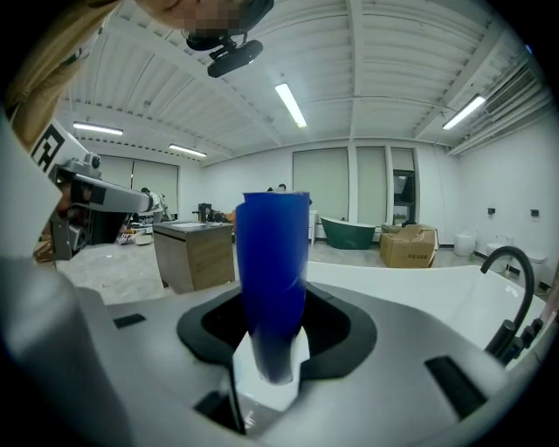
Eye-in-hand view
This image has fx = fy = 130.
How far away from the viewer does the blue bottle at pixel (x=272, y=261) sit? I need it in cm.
Around 6.4 cm.
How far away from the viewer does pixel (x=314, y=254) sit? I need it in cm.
Around 245.4 cm.
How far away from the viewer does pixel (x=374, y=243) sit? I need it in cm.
Around 286.0 cm.
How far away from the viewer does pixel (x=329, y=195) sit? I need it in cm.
Around 335.4 cm.
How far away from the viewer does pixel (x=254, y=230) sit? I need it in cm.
Around 6.5 cm.
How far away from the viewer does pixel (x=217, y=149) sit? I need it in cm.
Around 366.0 cm.
